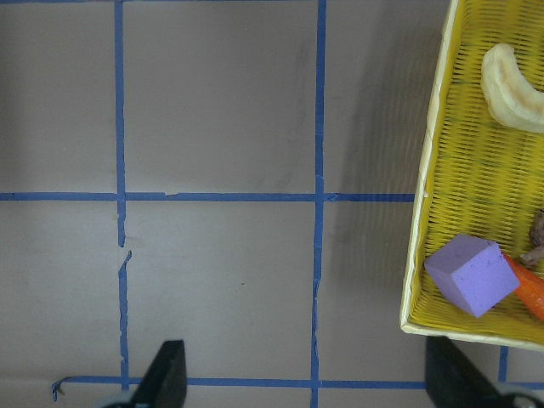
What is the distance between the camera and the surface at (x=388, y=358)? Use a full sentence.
In camera coordinates, the surface at (x=388, y=358) has a depth of 49.5cm.
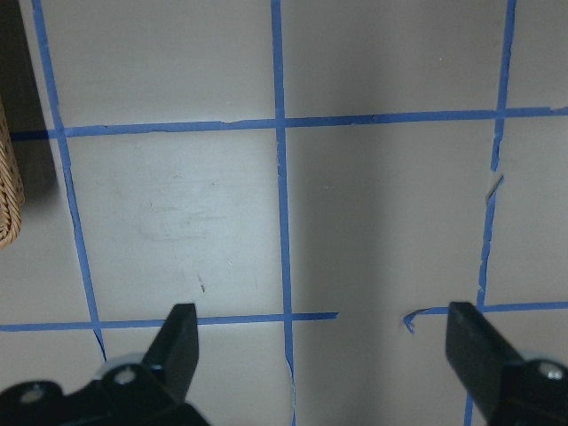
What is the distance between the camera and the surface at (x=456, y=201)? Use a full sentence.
In camera coordinates, the surface at (x=456, y=201) has a depth of 47.6cm.
